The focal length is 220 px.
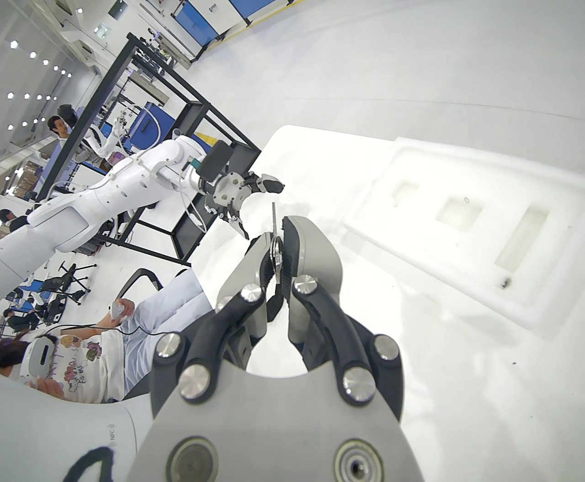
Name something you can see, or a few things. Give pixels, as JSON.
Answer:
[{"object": "key", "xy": [274, 220]}]

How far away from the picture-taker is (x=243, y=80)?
2800 millimetres

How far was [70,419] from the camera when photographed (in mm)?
320

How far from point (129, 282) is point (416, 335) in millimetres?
1186

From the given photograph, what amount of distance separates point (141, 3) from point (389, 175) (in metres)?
6.493

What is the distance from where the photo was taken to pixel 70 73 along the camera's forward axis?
4324 millimetres

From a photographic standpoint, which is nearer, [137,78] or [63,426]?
[63,426]

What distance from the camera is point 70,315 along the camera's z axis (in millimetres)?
3761

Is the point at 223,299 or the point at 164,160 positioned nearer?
the point at 223,299

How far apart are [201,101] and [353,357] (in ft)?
3.409

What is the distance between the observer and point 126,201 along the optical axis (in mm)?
465

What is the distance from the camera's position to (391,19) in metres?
1.526

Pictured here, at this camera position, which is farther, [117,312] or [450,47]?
[450,47]

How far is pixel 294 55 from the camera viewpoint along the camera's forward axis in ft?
7.275

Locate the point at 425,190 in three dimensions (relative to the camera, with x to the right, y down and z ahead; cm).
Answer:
(24.6, -7.3, 37.0)

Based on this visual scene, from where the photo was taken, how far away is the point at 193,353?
0.065 metres

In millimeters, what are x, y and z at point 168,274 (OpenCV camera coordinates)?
(-1171, 430, 2161)

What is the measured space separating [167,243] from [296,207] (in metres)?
2.254
